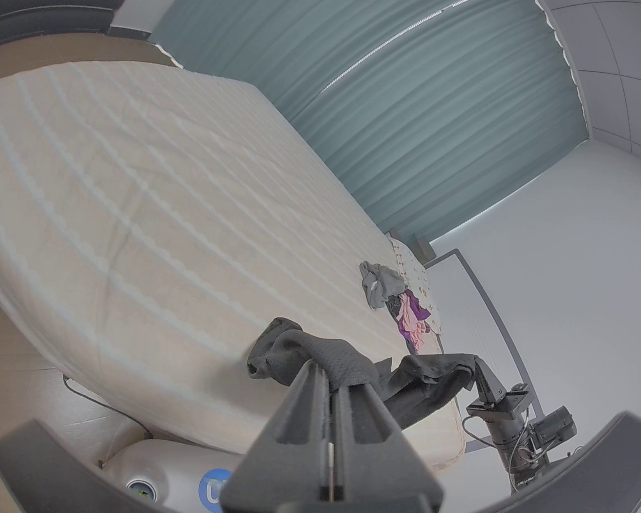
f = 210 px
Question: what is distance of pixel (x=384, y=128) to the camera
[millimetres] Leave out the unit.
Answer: 1444

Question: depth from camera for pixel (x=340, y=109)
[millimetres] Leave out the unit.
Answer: 1403

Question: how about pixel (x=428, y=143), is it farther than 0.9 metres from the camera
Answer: Yes.

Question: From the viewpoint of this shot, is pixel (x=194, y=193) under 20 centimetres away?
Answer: No.

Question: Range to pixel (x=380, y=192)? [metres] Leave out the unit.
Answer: 1.771

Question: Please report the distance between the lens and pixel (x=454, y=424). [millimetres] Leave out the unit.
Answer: 787

